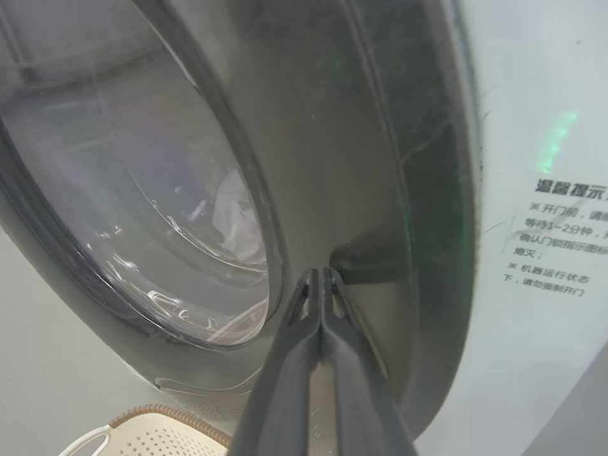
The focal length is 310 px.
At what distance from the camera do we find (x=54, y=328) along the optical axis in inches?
28.22

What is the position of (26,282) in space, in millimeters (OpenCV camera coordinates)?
(-782, 153, 858)

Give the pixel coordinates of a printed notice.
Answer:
[567, 237]

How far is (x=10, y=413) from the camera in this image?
1.799ft

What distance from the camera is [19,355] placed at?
656mm

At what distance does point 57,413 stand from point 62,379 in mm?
76

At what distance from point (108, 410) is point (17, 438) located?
0.159m

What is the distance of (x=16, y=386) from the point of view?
0.595m

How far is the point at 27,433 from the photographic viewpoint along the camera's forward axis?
0.517m

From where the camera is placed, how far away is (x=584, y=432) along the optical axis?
0.453 metres

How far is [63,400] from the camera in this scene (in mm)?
568

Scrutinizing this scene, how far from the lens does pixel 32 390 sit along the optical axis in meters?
0.586

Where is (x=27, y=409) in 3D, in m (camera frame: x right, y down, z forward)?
(-0.511, 0.336, 0.556)
